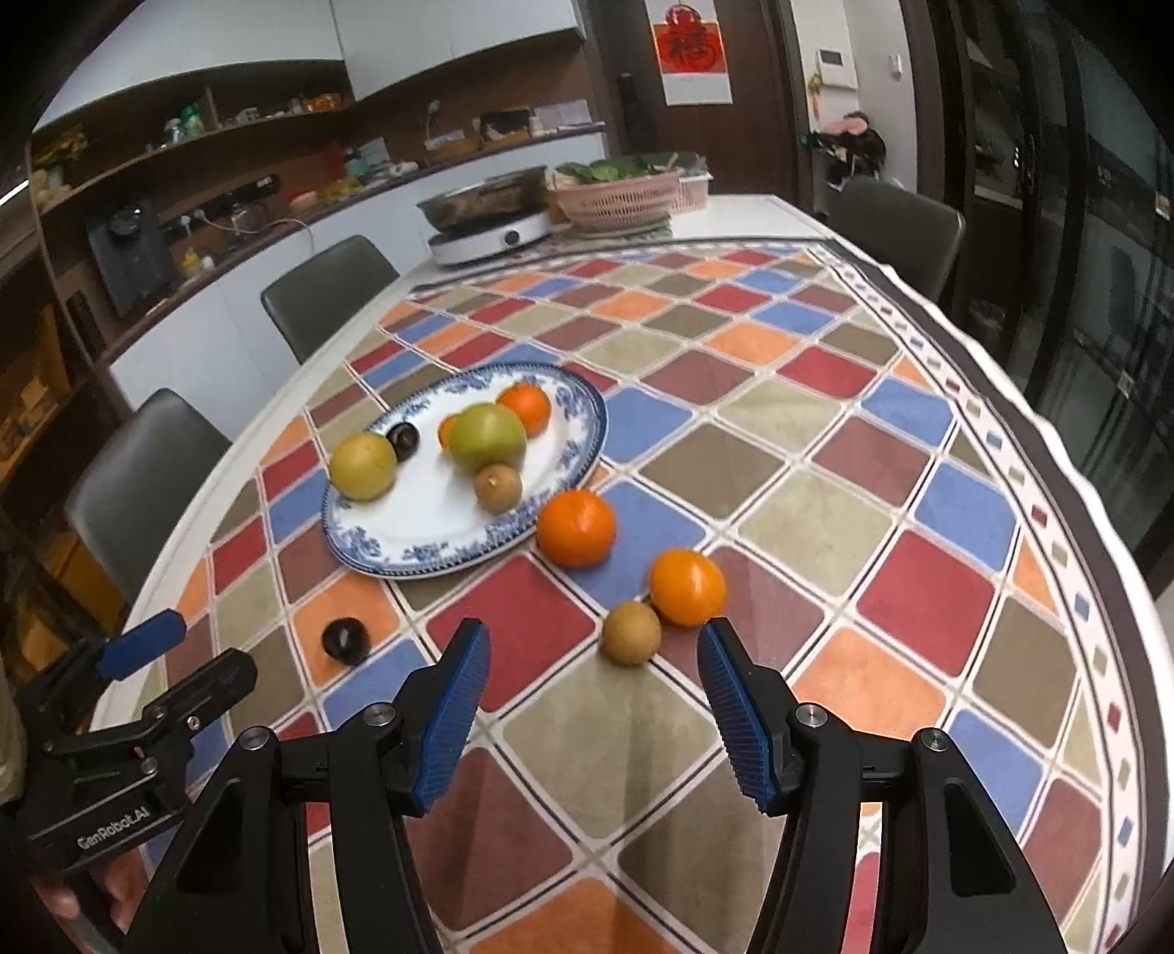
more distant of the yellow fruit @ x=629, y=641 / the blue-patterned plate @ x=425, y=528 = The blue-patterned plate.
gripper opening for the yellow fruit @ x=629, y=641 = 2.5 centimetres.
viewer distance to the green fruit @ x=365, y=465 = 27.4 centimetres.
